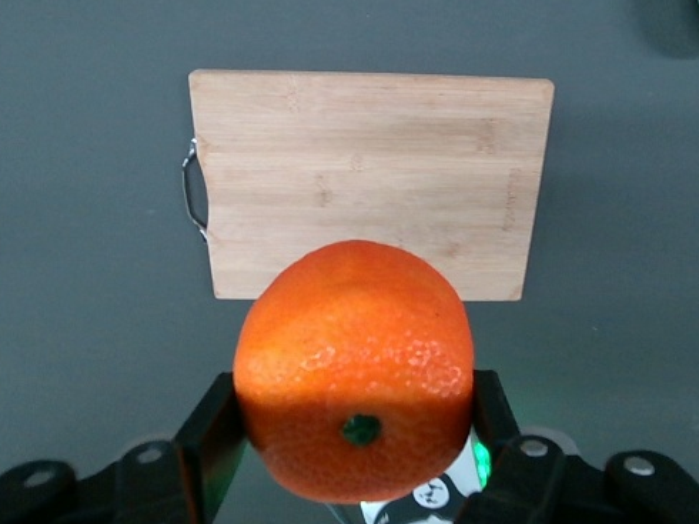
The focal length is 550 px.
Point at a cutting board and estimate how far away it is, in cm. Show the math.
Pixel: (422, 164)
Edges: (206, 183), (538, 187)
Size in the image = √((538 − 206)² + (187 − 183)²) = 332 px
True size ≈ 32.5 cm
Distance = focal length × true size ÷ size in the image = 550 × 32.5 ÷ 332 = 53.8 cm
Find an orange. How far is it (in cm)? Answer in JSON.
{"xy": [355, 353], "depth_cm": 12.8}
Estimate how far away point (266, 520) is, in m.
0.746
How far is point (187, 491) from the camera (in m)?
0.099
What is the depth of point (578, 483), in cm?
10.9
